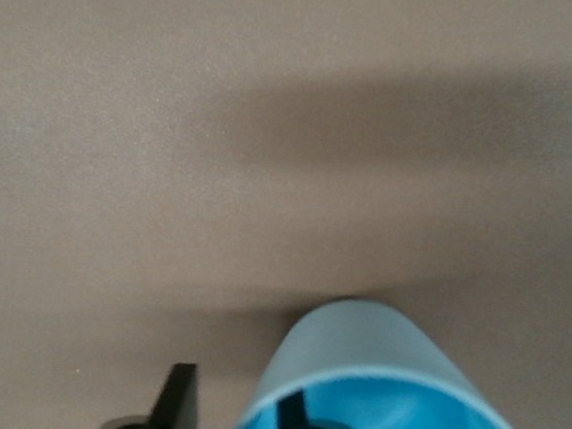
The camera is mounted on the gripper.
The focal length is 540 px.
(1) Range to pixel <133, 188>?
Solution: About 19.7 cm.
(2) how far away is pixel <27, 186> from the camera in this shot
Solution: About 19.8 cm.
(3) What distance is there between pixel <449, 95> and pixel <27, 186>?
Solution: About 15.7 cm.
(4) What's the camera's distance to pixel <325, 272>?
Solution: About 19.9 cm.
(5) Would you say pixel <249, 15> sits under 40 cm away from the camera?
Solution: Yep.
